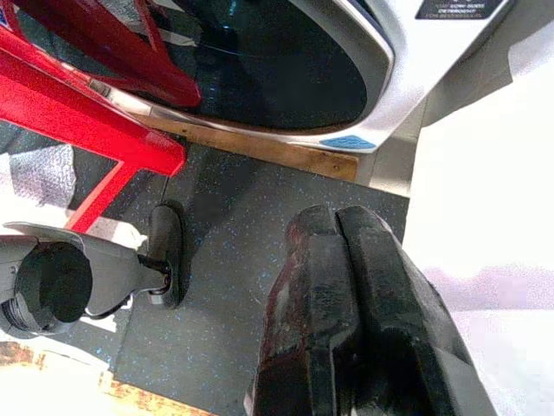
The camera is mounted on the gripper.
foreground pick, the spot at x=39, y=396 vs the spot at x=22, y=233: The spot at x=22, y=233.
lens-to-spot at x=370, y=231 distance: 7.4 centimeters.
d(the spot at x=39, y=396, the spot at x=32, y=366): 6.4 centimeters.
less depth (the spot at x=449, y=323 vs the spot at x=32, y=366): The spot at x=449, y=323.
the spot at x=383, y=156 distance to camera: 84.3 centimeters.
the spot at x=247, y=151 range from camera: 74.3 centimeters.
